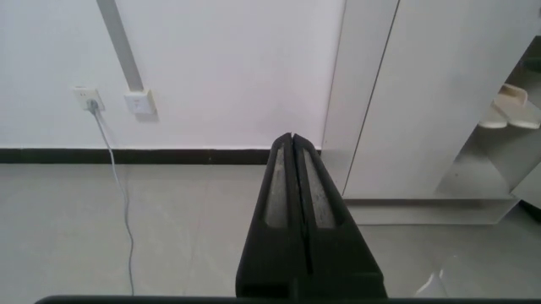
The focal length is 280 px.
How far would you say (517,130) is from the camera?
684 millimetres

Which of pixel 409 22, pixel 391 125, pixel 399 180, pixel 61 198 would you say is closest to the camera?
pixel 409 22

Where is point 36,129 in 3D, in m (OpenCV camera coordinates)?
(-0.715, -0.080, 0.845)

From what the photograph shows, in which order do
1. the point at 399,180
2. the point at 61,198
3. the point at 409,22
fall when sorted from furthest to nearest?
the point at 61,198
the point at 399,180
the point at 409,22

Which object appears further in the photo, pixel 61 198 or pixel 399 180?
pixel 61 198

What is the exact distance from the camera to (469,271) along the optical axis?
70.7 centimetres

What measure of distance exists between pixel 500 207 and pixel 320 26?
2.272 feet

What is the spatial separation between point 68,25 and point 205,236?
623mm

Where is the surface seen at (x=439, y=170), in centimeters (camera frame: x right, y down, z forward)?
(39.7, 3.4, 62.8)

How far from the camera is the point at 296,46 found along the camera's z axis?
26.96 inches

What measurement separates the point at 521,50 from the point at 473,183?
1.327 feet

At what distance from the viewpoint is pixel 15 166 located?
0.92 meters

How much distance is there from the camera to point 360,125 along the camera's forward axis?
0.54 metres

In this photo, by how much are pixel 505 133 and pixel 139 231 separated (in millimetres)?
1034

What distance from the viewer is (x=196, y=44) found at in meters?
0.68

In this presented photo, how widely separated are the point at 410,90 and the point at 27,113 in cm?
101.3

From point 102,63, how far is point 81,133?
275 mm

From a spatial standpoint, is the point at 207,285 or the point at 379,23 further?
the point at 207,285

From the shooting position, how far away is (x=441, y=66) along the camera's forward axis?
45.1 cm

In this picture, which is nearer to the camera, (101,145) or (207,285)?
(207,285)

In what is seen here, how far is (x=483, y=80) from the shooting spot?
47.2cm

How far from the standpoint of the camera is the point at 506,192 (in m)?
0.70

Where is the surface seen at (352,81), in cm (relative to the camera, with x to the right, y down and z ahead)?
(17.9, -15.6, 57.8)
